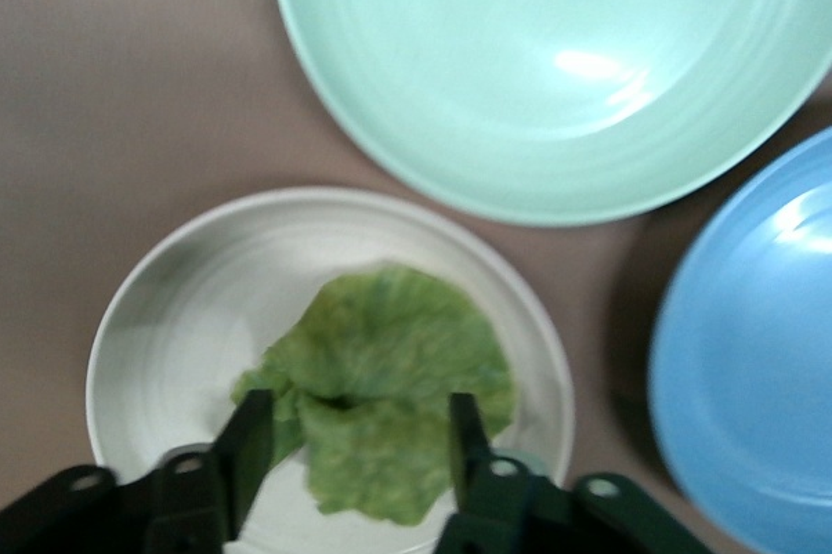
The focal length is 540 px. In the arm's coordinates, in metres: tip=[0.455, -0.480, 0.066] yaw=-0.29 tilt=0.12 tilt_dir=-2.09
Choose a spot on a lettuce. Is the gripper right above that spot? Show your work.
Lettuce: at (382, 386)
Spot straight below the gripper: (373, 353)
Error right in the image ≈ 0.003 m
Error up in the image ≈ -0.015 m
Image right, in the arm's axes = (cos(yaw), sin(yaw)) = (cos(-0.29), sin(-0.29)) = (0.958, -0.286)
Image up, in the arm's axes = (-sin(yaw), cos(yaw)) = (0.286, 0.958)
Move = error right × image right + error up × image up = 0.003 × (0.958, -0.286) + (-0.015) × (0.286, 0.958) = (-0.001, -0.015) m
New position = tip + move = (0.455, -0.480) + (-0.001, -0.015) = (0.454, -0.495) m
Length of the move = √((-0.001)² + (-0.015)²) = 0.015 m
Lined up (within 0.02 m)? 0.015 < 0.02, so yes
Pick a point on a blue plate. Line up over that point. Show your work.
Blue plate: at (763, 352)
Spot straight below the gripper: (373, 353)
Error right in the image ≈ 0.160 m
Error up in the image ≈ -0.001 m
Image right, in the arm's axes = (cos(yaw), sin(yaw)) = (cos(-0.29), sin(-0.29)) = (0.958, -0.286)
Image up, in the arm's axes = (-sin(yaw), cos(yaw)) = (0.286, 0.958)
Move = error right × image right + error up × image up = 0.160 × (0.958, -0.286) + (-0.001) × (0.286, 0.958) = (0.153, -0.047) m
New position = tip + move = (0.455, -0.480) + (0.153, -0.047) = (0.608, -0.527) m
Length of the move = √(0.153² + (-0.047)²) = 0.160 m
Lined up already (within 0.02 m)? 0.160 ≥ 0.02, so no
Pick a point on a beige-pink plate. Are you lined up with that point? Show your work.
Beige-pink plate: at (184, 296)
Spot straight below the gripper: (373, 353)
Error right in the image ≈ -0.077 m
Error up in the image ≈ 0.025 m
Image right, in the arm's axes = (cos(yaw), sin(yaw)) = (cos(-0.29), sin(-0.29)) = (0.958, -0.286)
Image up, in the arm's axes = (-sin(yaw), cos(yaw)) = (0.286, 0.958)
Move = error right × image right + error up × image up = -0.077 × (0.958, -0.286) + 0.025 × (0.286, 0.958) = (-0.067, 0.046) m
New position = tip + move = (0.455, -0.480) + (-0.067, 0.046) = (0.388, -0.434) m
Length of the move = √((-0.067)² + 0.046²) = 0.081 m
Lined up (within 0.02 m)? 0.081 ≥ 0.02, so no
